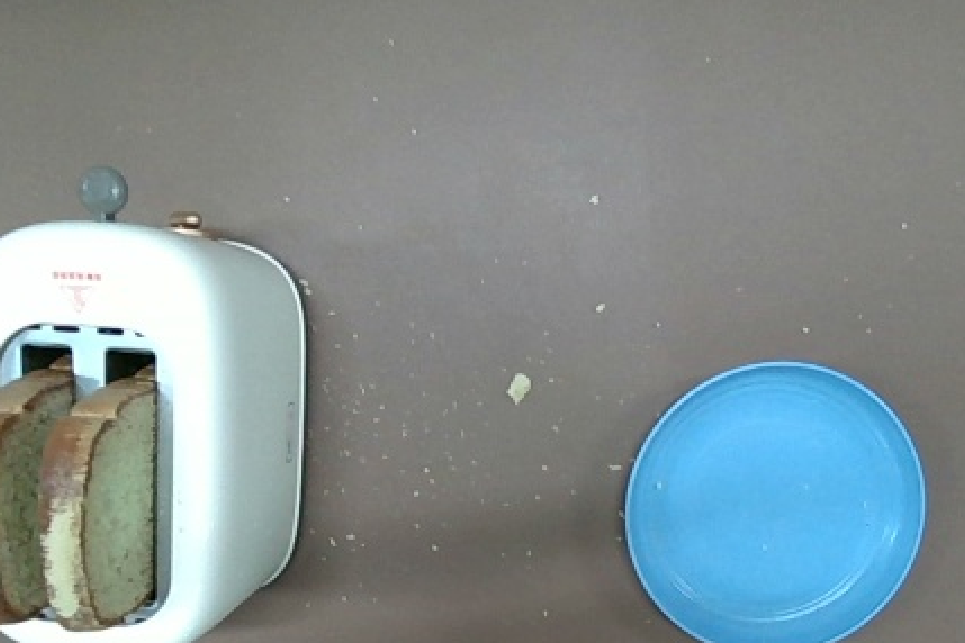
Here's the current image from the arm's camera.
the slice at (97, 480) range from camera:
37.2cm
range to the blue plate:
58.8cm
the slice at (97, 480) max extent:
10.5cm
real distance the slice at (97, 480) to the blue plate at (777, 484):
41.3cm
